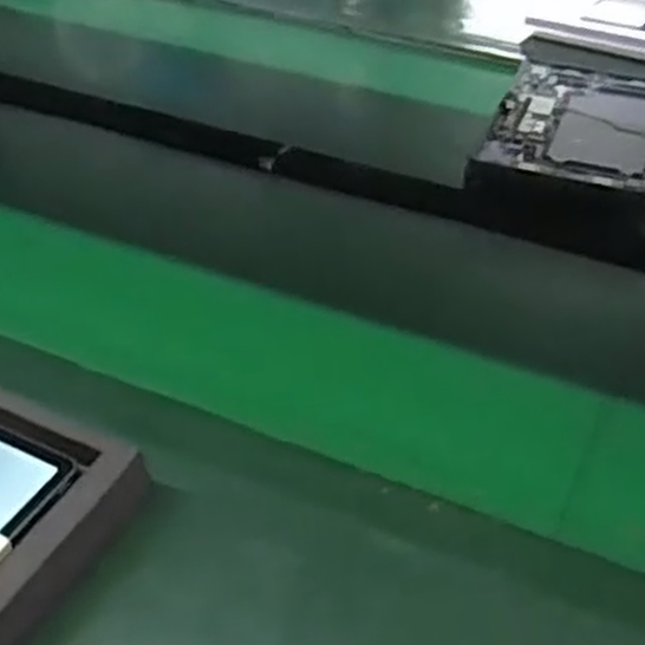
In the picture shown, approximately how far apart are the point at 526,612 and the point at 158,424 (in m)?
0.26

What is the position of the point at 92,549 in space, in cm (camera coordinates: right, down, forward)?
(-12.7, 12.5, 52.2)

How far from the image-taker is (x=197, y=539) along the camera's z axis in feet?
1.78

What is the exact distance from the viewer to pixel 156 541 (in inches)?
21.35

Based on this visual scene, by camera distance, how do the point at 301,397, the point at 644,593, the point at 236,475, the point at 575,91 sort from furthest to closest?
the point at 575,91 → the point at 301,397 → the point at 236,475 → the point at 644,593

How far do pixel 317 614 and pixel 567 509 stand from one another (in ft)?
0.56

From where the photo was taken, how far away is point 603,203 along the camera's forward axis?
2.684 ft

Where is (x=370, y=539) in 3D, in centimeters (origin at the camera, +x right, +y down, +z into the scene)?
(2.8, 12.6, 53.8)

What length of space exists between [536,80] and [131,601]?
2.318ft

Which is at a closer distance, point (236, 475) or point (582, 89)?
point (236, 475)

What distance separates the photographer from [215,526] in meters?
0.55

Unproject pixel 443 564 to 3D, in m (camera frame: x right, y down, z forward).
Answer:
(0.069, 0.136, 0.521)

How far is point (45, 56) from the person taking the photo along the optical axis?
1487mm

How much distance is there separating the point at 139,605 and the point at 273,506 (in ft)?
0.31

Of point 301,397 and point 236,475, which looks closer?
point 236,475

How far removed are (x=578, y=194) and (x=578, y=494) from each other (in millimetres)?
352

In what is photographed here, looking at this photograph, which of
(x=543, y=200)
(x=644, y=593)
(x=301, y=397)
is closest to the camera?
(x=644, y=593)

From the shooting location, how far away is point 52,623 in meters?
0.50

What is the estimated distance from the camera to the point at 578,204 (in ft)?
2.74

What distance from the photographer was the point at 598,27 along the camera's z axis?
1113 mm

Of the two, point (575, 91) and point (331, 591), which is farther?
point (575, 91)

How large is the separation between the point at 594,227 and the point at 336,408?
0.32 m

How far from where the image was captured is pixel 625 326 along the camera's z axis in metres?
0.88
